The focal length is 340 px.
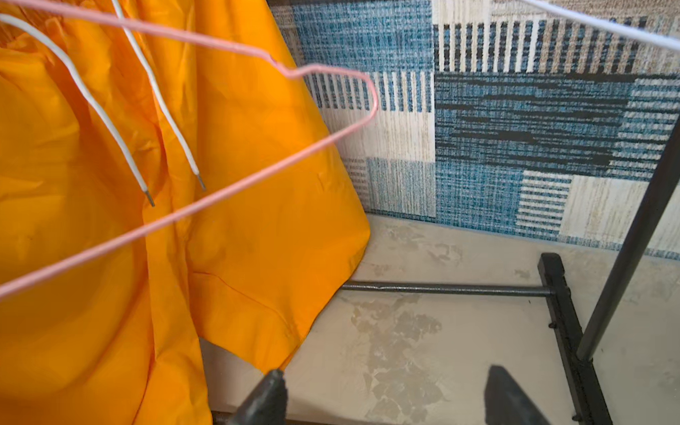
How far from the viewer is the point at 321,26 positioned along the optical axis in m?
0.513

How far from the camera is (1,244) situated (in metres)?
0.295

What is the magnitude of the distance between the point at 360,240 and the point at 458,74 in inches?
11.04

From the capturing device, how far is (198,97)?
1.216ft

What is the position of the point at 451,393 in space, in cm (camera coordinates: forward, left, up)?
(39.4, -13.3, -19.8)

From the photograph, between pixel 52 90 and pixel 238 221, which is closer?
pixel 52 90

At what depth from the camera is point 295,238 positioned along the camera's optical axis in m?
0.508

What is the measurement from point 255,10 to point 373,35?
18.9cm

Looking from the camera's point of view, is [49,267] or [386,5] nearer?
[49,267]

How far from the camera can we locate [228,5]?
1.171 ft

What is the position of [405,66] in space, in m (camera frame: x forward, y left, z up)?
(0.491, -0.099, 0.204)

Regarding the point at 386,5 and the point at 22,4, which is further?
the point at 386,5

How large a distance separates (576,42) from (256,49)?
379 mm

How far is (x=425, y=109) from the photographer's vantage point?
517 millimetres

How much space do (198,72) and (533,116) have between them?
0.425 m

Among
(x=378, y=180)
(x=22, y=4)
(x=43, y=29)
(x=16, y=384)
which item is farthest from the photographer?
(x=378, y=180)

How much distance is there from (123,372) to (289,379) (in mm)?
181

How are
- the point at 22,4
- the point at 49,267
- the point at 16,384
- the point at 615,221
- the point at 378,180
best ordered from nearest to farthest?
the point at 22,4
the point at 49,267
the point at 16,384
the point at 615,221
the point at 378,180

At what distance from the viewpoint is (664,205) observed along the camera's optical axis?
8.86 inches

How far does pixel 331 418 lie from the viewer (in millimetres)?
411

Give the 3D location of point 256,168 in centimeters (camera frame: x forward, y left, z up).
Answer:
(44.0, 10.0, 5.2)

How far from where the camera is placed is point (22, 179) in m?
0.285

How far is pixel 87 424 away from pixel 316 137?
37.6cm
